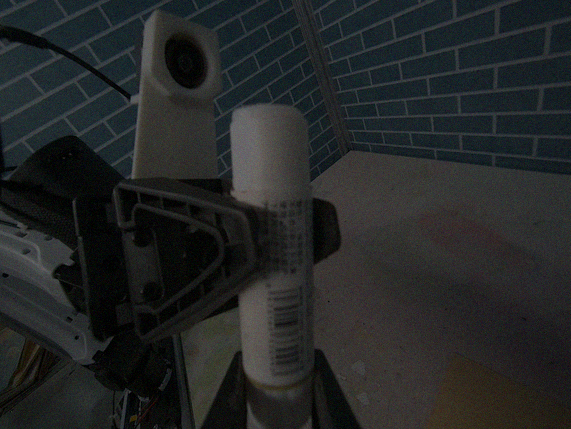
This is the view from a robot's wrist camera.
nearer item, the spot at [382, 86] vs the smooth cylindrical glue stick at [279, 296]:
the smooth cylindrical glue stick at [279, 296]
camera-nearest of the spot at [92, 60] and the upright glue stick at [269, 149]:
the upright glue stick at [269, 149]
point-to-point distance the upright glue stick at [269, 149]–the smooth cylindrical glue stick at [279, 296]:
3.7 cm
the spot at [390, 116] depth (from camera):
68.0 cm
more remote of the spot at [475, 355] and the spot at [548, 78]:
the spot at [548, 78]
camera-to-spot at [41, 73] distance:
48.1 cm
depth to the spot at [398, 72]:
59.5 cm
